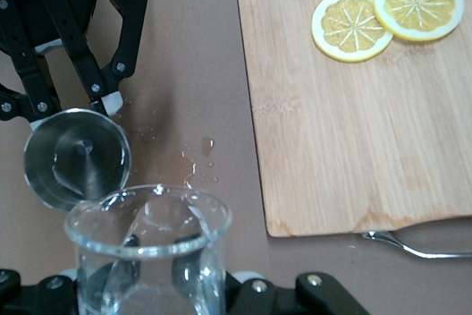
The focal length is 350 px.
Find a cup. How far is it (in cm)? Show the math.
Pixel: (130, 289)
Edges: (78, 262), (224, 262)
Size in pixels = 224 - 78 = 146 px
Real size ≈ 4.7 cm
Depth = focal length × real size / size in pixels = 350 × 4.7 / 146 = 11.3 cm
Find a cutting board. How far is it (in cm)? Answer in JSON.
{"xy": [364, 143], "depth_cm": 23.5}
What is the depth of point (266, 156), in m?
0.25
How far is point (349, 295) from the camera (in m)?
0.09
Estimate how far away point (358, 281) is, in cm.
22.8
